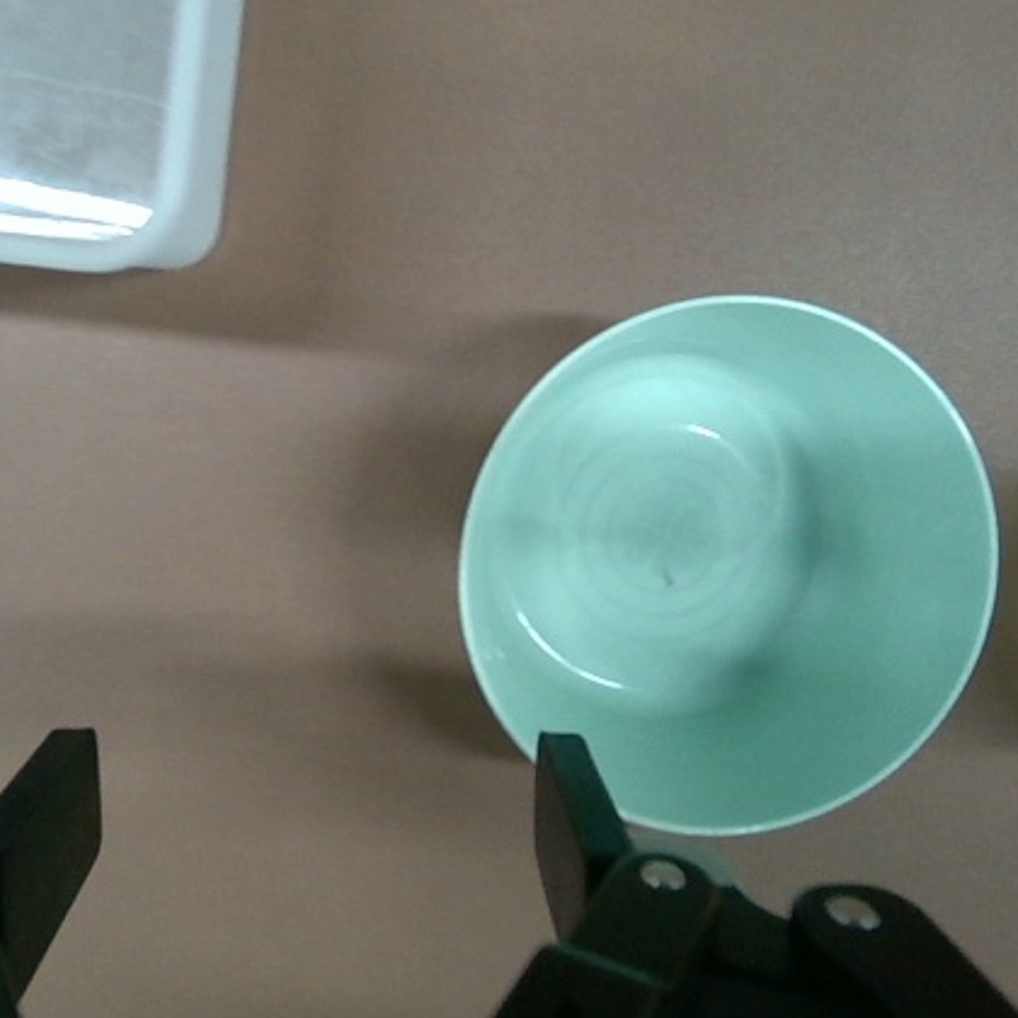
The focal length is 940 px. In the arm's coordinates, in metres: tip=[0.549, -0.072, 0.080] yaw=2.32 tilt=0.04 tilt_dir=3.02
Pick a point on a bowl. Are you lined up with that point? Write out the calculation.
Bowl: pixel (730, 558)
Where the gripper would land: (324, 664)
Offset right in the picture ≈ 0.109 m
Offset up in the picture ≈ 0.026 m
Picture right, in the arm's axes = (cos(yaw), sin(yaw)) = (cos(2.32), sin(2.32)) = (-0.681, 0.732)
Picture up, in the arm's axes = (-sin(yaw), cos(yaw)) = (-0.732, -0.681)
Move = offset right × picture right + offset up × picture up = 0.109 × (-0.681, 0.732) + 0.026 × (-0.732, -0.681) = (-0.093, 0.062) m
Goal = tip + move = (0.549, -0.072) + (-0.093, 0.062) = (0.456, -0.010) m
Length of the move = √((-0.093)² + 0.062²) = 0.112 m
Lined up (within 0.02 m)? 0.112 ≥ 0.02, so no
